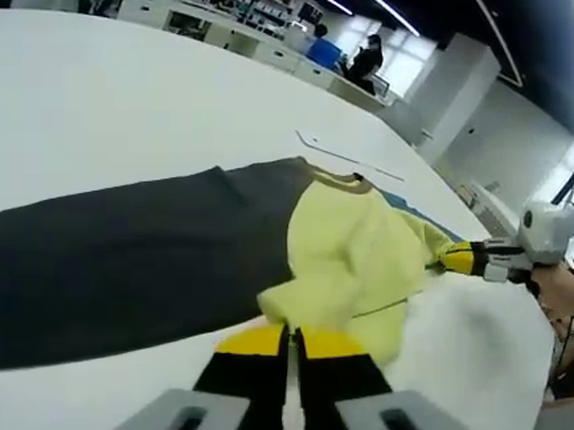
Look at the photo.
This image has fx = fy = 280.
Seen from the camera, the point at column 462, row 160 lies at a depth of 425.0 centimetres.
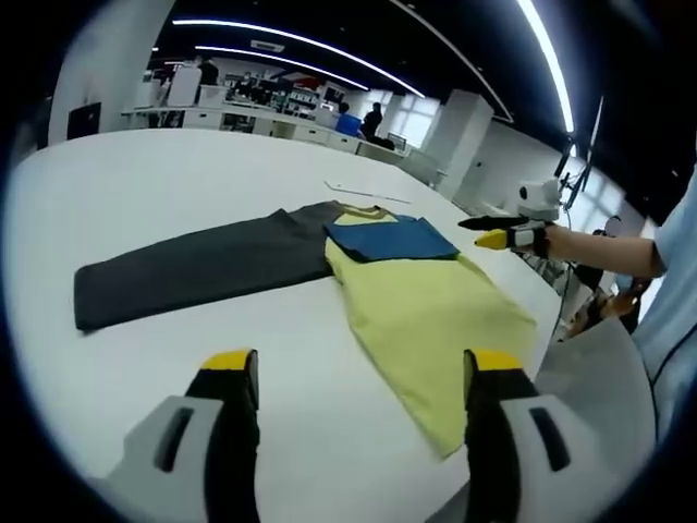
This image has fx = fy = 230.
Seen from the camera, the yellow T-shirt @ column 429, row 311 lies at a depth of 28.5 centimetres.
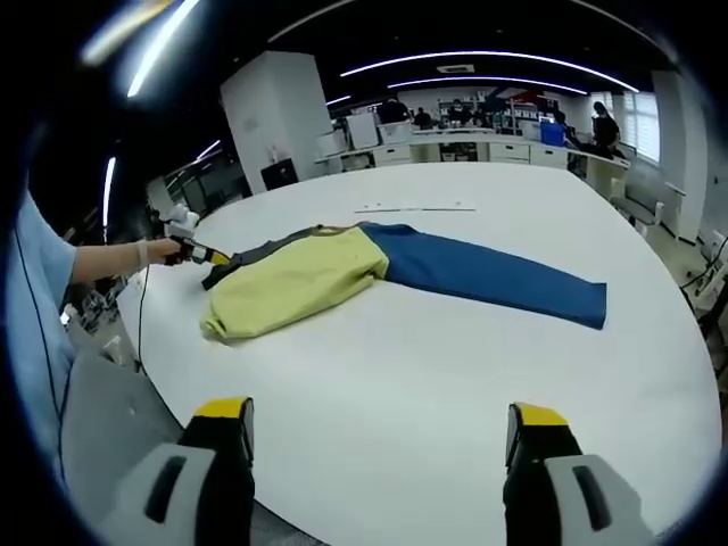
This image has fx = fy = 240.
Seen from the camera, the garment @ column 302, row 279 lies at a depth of 34.7 centimetres.
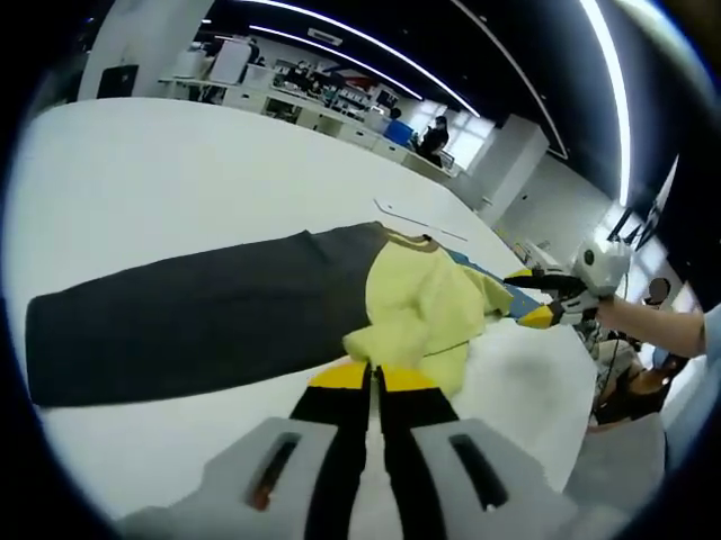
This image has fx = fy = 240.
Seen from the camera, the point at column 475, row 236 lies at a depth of 70.1 centimetres.
